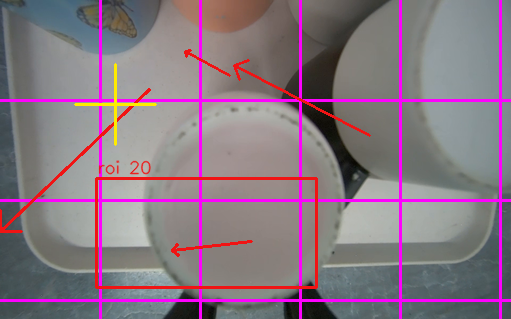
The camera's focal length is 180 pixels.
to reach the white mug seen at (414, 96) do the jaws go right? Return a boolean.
True
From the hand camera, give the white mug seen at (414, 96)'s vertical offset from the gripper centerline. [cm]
8.0 up
